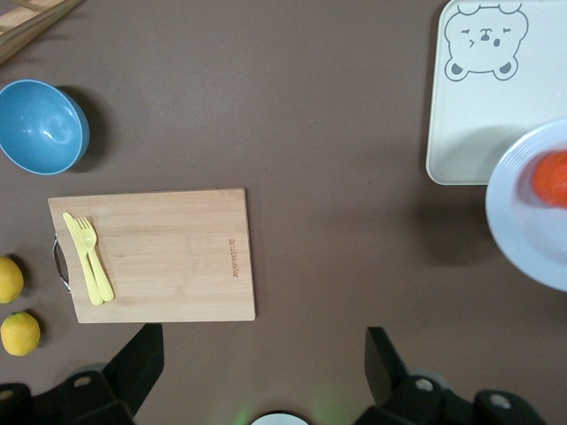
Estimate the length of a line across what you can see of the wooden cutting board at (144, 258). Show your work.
Physical size ~ 32.5 cm
Endpoints: (66, 263), (249, 253)
Apparent size = sqrt((249 - 66)**2 + (263 - 253)**2) = 183 px
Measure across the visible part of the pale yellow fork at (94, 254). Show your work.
Physical size ~ 15.4 cm
Endpoints: (82, 217), (110, 300)
Apparent size = sqrt((110 - 82)**2 + (300 - 217)**2) = 88 px
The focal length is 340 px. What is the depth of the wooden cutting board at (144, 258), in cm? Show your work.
Distance from the camera = focal length * physical size / apparent size = 340 * 32.5 / 183 = 60.4 cm
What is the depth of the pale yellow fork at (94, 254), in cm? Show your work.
Distance from the camera = focal length * physical size / apparent size = 340 * 15.4 / 88 = 59.5 cm
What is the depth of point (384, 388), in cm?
12.1
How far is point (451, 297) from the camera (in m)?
0.597
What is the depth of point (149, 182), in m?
0.566
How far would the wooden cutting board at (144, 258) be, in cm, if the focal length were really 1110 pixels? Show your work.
Distance from the camera = focal length * physical size / apparent size = 1110 * 32.5 / 183 = 197.1 cm
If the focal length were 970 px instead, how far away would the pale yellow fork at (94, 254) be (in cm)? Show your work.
Distance from the camera = focal length * physical size / apparent size = 970 * 15.4 / 88 = 169.8 cm
